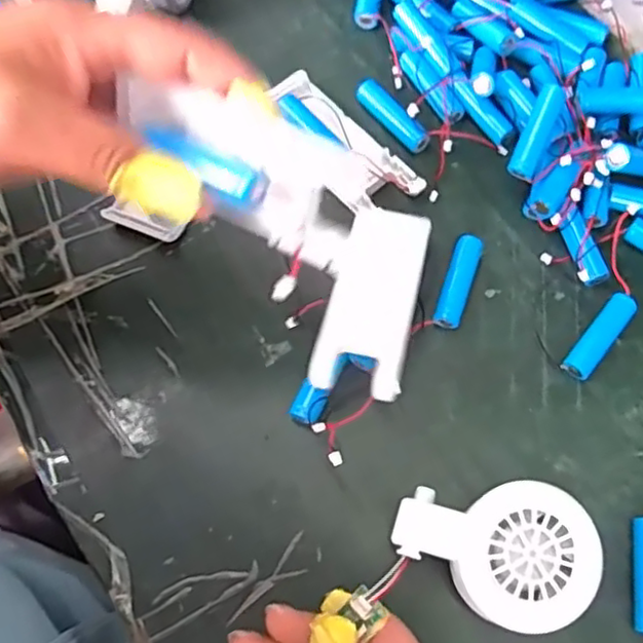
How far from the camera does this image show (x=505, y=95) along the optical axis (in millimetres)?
361

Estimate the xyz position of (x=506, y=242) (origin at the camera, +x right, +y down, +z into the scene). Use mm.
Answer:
(105, -44, 352)

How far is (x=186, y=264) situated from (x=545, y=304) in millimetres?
196

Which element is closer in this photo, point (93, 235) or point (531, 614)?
point (531, 614)

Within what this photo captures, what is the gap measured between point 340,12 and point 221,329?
217 mm

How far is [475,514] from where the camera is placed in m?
0.26

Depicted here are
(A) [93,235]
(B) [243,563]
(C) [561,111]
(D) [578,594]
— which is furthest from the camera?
(A) [93,235]

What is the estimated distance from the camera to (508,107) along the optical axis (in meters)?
0.36

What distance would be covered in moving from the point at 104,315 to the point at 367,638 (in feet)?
0.69

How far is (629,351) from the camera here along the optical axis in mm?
321

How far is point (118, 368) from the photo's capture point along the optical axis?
1.153ft

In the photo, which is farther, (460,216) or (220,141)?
(460,216)

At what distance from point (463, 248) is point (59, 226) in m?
0.22

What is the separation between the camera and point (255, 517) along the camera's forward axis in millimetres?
317

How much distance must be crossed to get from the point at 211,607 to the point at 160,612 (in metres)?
0.02

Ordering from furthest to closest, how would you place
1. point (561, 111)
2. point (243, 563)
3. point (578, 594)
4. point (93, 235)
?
point (93, 235), point (561, 111), point (243, 563), point (578, 594)

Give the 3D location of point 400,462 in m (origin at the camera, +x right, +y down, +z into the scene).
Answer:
(0.041, 0.071, 0.319)

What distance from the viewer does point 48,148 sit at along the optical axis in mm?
236

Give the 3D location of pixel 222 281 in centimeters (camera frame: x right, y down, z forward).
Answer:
(-5.0, -2.0, 36.1)

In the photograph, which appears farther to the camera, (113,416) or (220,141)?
(113,416)

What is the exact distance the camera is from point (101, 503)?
32.7 centimetres

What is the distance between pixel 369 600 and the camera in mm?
259

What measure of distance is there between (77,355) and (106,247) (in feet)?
0.20
